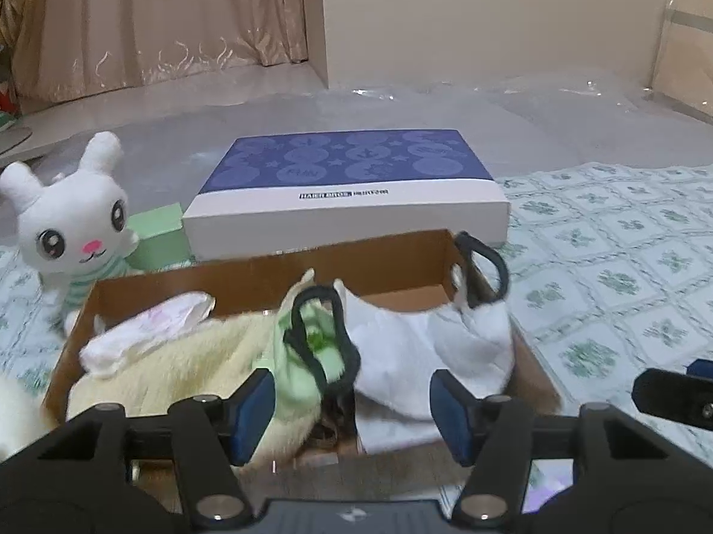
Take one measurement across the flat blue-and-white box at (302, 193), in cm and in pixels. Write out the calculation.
Real size: about 35.3 cm
Opposite edges: (193, 199), (498, 185)
Apparent size = sqrt((498 - 193)^2 + (199 - 185)^2) = 305 px
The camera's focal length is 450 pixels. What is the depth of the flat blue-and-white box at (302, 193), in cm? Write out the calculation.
Distance from the camera = focal length * real size / apparent size = 450 * 35.3 / 305 = 52.1 cm
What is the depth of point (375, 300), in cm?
42.5
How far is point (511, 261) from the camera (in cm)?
45.8
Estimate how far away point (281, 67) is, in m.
1.67
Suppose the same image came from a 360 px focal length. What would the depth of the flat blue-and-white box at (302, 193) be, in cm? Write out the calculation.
Distance from the camera = focal length * real size / apparent size = 360 * 35.3 / 305 = 41.7 cm
